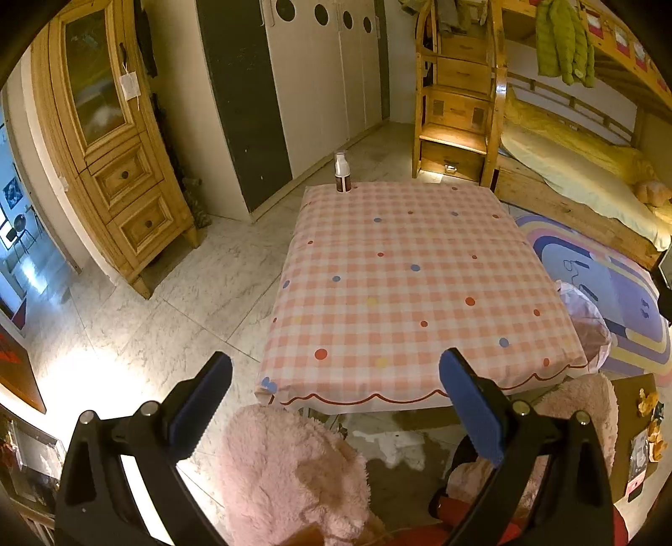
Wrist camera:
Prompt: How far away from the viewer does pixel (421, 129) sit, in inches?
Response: 52.3 inches

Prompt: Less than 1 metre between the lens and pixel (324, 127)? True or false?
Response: false

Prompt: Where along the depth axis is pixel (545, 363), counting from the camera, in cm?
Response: 24.4 centimetres

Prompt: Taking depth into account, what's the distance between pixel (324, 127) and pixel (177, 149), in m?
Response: 0.945 metres

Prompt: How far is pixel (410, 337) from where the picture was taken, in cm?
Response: 30.2 centimetres

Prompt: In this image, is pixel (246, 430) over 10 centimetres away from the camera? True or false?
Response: true

